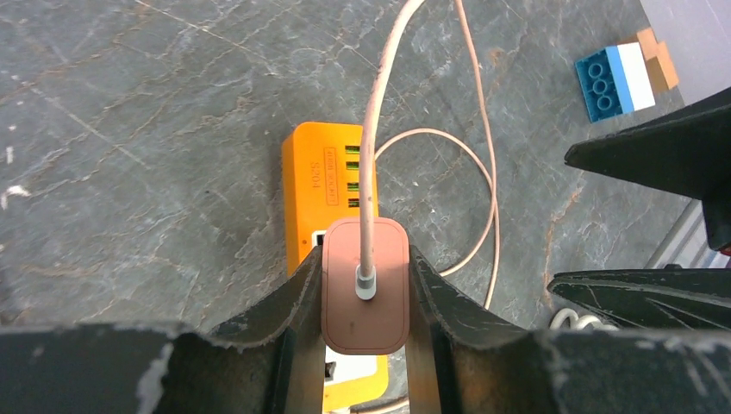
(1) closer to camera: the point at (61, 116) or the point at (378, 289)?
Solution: the point at (378, 289)
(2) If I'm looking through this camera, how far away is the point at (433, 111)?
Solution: 285 mm
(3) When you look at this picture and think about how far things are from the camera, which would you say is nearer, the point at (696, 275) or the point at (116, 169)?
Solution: the point at (696, 275)
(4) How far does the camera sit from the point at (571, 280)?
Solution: 166 mm
